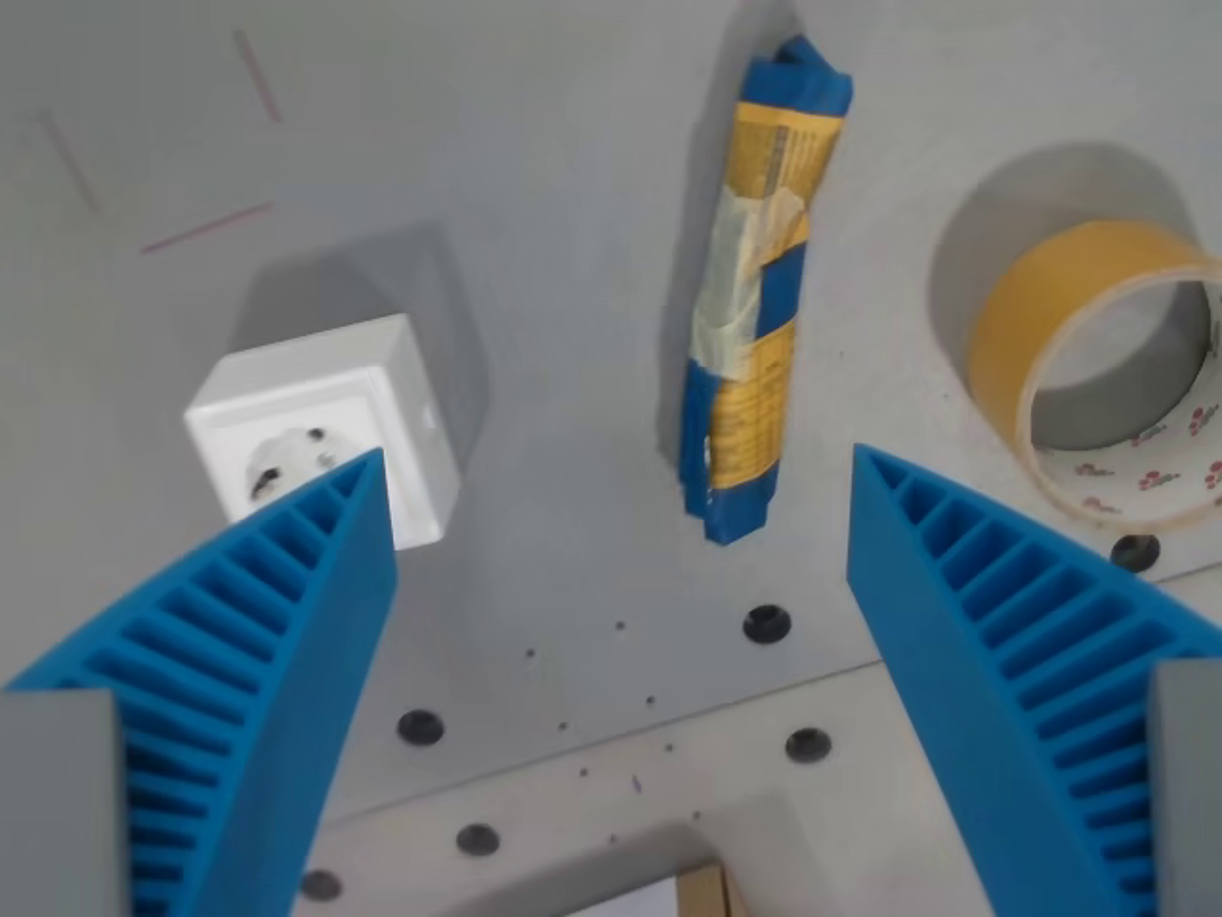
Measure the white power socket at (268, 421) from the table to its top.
4.8 centimeters.

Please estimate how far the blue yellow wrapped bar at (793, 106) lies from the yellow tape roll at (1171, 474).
17.6 centimeters.

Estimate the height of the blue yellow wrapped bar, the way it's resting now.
3.7 centimeters.

